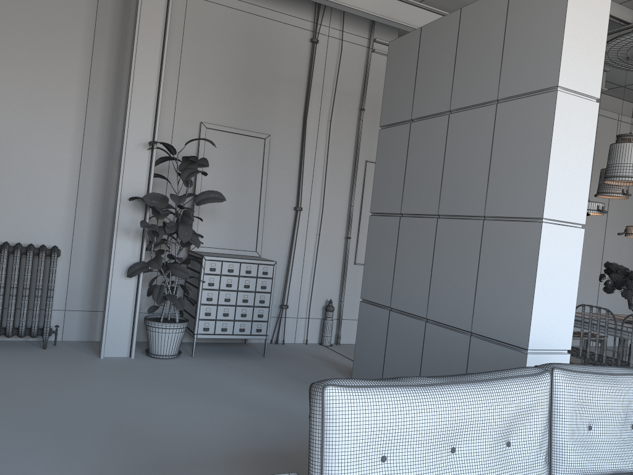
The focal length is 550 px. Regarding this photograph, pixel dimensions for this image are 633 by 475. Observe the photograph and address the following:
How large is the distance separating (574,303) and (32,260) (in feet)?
15.1

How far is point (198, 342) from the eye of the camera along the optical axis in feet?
20.2

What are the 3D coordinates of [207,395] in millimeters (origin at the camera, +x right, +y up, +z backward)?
(-863, -1249, -4336)

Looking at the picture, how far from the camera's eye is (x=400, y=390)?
5.95 ft

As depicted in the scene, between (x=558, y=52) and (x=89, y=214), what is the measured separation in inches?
177

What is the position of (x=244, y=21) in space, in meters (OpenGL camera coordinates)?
(-0.81, 2.44, -6.20)

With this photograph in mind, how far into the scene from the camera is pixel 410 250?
4576 millimetres

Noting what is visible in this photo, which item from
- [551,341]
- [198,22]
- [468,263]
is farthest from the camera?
[198,22]

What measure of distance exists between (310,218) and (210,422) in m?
3.36

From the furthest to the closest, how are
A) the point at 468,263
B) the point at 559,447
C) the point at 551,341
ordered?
the point at 468,263 > the point at 551,341 > the point at 559,447

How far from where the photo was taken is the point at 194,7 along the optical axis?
19.5 ft

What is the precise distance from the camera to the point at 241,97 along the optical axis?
623 centimetres

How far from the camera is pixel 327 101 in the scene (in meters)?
6.71

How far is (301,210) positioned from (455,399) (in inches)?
190

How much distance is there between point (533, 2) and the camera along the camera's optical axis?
3.63m

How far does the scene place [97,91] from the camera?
5568mm

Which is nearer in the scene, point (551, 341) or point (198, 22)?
point (551, 341)

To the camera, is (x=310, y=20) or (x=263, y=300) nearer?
(x=263, y=300)

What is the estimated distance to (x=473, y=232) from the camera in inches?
155

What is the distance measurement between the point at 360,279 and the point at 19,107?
13.9 ft

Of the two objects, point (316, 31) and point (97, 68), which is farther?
point (316, 31)

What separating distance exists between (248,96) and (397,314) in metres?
3.15

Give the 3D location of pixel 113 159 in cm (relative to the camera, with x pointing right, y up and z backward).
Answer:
(-210, 80, -567)
